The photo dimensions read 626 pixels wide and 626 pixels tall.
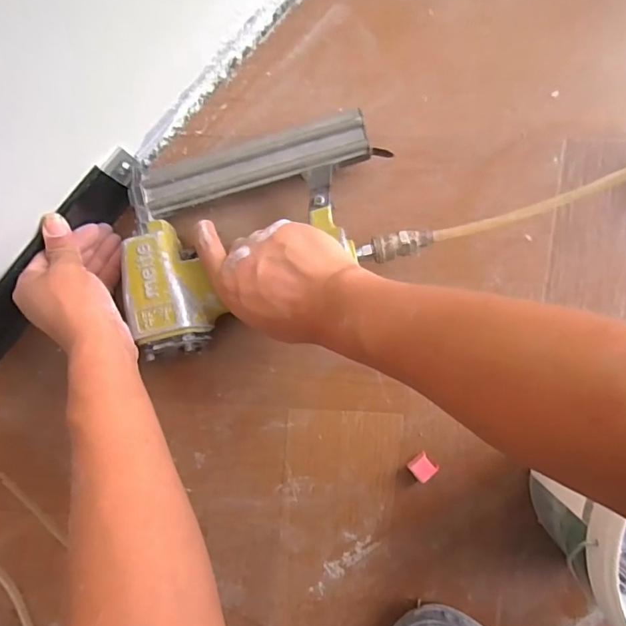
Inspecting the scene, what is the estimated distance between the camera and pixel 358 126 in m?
0.422

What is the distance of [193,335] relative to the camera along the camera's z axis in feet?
1.317

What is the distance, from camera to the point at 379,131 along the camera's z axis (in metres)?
0.449

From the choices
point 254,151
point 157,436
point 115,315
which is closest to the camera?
point 157,436

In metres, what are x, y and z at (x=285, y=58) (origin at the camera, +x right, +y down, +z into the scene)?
(-0.026, -0.222, 0.454)

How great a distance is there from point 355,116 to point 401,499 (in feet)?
1.135

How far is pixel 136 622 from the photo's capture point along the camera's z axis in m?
0.243

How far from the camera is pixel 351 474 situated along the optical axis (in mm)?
453

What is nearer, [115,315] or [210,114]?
[115,315]

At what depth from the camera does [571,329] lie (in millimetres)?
221

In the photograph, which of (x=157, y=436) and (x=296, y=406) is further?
(x=296, y=406)

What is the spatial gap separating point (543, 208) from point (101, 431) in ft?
1.202

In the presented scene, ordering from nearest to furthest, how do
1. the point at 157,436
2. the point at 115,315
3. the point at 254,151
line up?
1. the point at 157,436
2. the point at 115,315
3. the point at 254,151

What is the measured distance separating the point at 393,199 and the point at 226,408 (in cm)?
25.0

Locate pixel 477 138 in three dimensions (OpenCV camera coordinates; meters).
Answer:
(0.142, -0.148, 0.449)

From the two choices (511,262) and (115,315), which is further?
(511,262)

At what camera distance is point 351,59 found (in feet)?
1.486

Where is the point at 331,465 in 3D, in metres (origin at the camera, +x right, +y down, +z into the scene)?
(0.018, 0.150, 0.453)

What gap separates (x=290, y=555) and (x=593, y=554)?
26.6cm

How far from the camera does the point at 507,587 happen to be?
44.7 cm

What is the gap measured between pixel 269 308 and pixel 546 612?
0.398 metres

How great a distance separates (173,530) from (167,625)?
0.054m

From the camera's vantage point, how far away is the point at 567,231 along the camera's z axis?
448 mm
